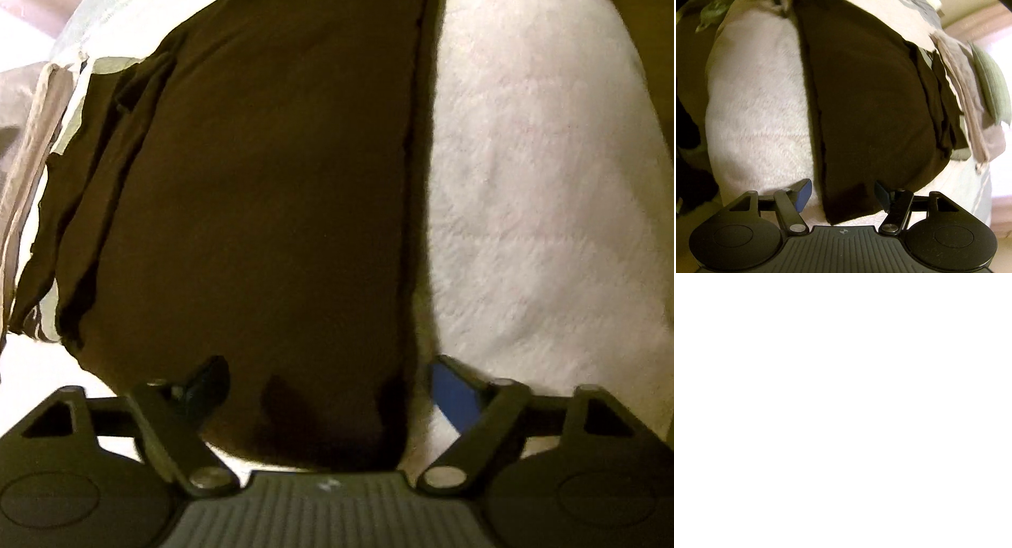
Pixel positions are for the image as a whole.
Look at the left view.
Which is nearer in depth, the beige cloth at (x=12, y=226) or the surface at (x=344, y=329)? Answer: The surface at (x=344, y=329).
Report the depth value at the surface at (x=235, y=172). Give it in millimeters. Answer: 218 millimeters.
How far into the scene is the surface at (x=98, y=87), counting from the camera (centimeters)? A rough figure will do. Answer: 40 centimeters.
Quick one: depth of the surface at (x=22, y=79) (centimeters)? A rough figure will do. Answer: 53 centimeters.
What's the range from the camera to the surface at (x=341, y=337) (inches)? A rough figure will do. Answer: 7 inches.
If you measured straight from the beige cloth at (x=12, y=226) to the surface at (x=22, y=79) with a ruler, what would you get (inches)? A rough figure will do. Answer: 12 inches.
